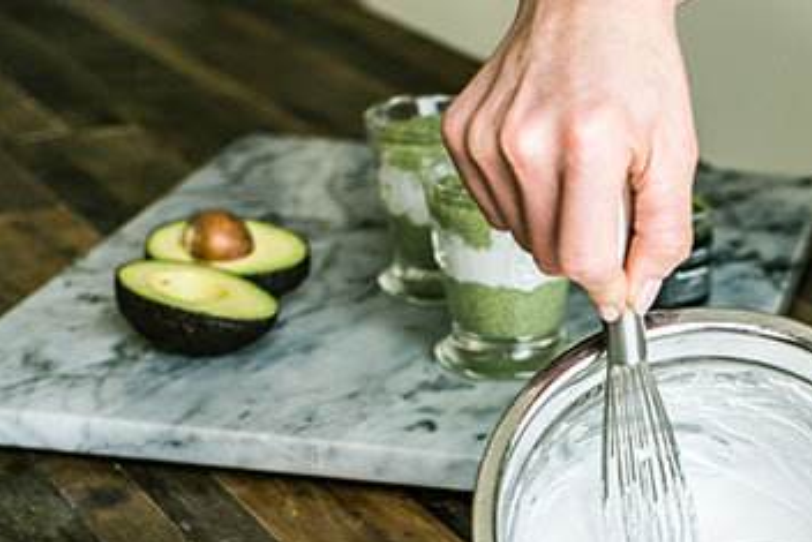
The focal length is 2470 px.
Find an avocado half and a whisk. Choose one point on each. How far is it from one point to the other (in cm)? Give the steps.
Avocado half: pixel (192, 307), depth ≈ 132.9 cm
Whisk: pixel (644, 480), depth ≈ 107.8 cm
Difference across the image ≈ 26.1 cm
Depth difference = 132.9 - 107.8 = 25.1 cm
Distance = sqrt(difference across the image^2 + depth difference^2) = sqrt(26.1^2 + 25.1^2) = 36.2 cm
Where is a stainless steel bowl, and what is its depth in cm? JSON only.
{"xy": [755, 351], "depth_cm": 109.7}
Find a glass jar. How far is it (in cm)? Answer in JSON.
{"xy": [490, 291], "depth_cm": 130.1}
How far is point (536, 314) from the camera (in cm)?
131.7
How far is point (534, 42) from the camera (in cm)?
99.3
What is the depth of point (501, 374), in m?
1.34
